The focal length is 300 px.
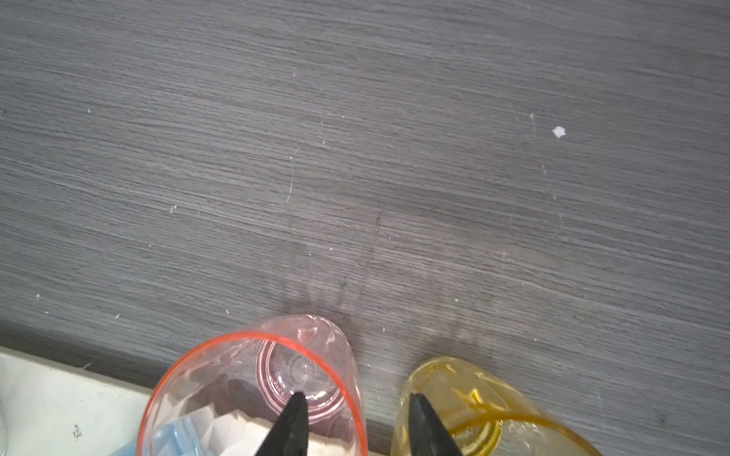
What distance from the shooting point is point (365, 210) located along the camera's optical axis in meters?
0.187

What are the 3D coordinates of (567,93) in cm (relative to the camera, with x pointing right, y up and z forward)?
(12.5, 7.8, 18.5)

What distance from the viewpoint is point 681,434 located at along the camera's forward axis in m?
0.174

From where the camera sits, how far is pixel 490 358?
0.597ft

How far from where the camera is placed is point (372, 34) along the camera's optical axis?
0.195 m

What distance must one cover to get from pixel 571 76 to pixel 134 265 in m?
0.302

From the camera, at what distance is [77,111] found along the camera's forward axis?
20.4cm

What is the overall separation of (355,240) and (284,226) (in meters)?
0.046

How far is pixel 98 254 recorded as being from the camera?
197 millimetres

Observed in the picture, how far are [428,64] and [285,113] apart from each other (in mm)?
96

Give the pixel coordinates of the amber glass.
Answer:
[504, 430]

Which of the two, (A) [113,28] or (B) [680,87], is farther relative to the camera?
(A) [113,28]

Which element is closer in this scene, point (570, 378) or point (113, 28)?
point (570, 378)

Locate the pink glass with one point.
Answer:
[253, 407]

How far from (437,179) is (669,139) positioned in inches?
5.53

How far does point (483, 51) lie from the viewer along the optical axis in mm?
190

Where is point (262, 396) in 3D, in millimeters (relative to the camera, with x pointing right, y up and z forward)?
(-63, -97, 180)

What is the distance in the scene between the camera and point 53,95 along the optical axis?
206mm
